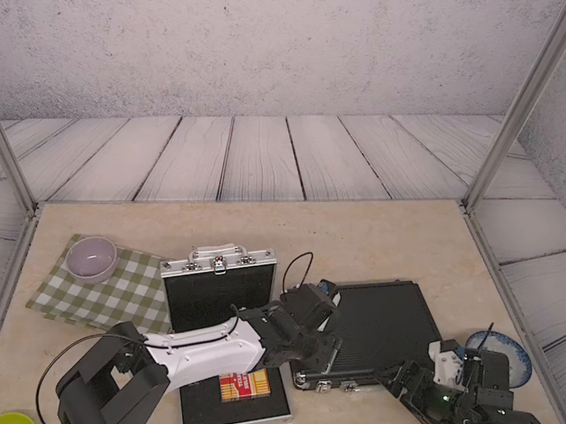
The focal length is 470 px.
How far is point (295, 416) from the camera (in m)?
0.87
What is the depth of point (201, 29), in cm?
92.8
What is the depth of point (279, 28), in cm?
92.6
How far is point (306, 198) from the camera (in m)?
1.26
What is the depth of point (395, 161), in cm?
118.1
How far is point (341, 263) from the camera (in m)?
1.12
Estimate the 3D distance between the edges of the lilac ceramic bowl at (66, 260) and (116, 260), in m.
0.12
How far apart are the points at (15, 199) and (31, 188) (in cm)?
5.0
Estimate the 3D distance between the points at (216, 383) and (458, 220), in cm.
76.7
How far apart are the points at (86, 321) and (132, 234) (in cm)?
27.2
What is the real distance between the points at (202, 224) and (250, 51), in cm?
43.5
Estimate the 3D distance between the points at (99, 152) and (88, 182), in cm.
11.1
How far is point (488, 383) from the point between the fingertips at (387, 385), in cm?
21.8
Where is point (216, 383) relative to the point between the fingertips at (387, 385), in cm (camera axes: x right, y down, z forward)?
-31.9, 0.1, 1.9
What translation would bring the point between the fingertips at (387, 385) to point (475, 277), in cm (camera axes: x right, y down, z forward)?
28.0, -18.3, 21.5
